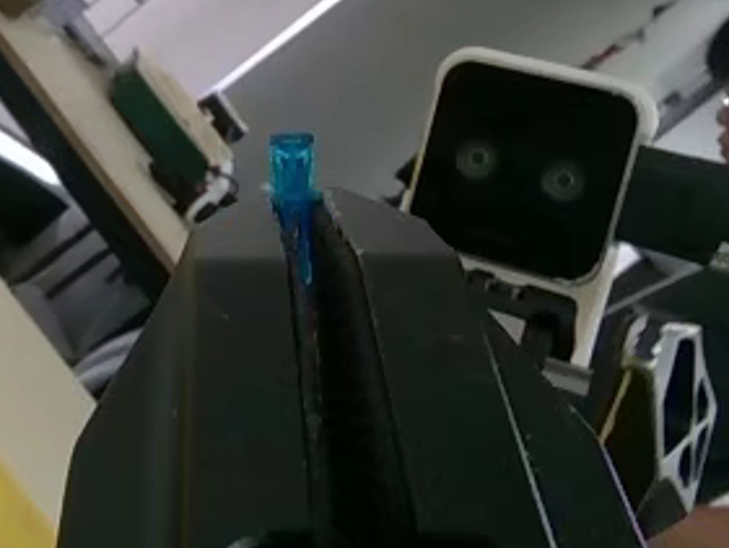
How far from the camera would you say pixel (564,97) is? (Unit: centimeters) Approximately 22.3 centimeters.
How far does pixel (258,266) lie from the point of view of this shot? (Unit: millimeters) Roughly 77 millimeters from the viewpoint.
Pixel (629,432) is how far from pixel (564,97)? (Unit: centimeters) Straight line: 6.9 centimeters.
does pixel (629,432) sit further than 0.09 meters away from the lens yes
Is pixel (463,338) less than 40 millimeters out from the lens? no
